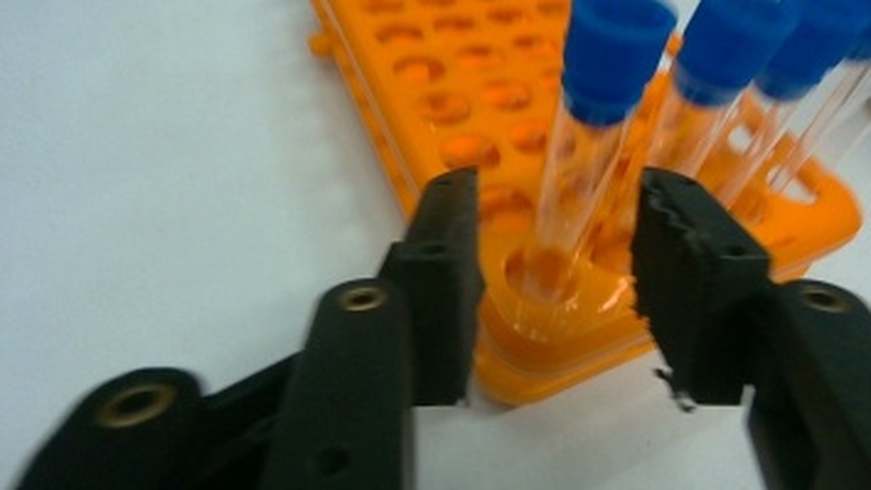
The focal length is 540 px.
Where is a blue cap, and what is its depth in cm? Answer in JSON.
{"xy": [623, 20], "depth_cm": 7.3}
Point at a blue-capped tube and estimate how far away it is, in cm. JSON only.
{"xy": [832, 16], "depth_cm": 9.9}
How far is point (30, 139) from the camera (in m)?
0.211
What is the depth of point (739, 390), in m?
0.078
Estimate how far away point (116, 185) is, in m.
0.200
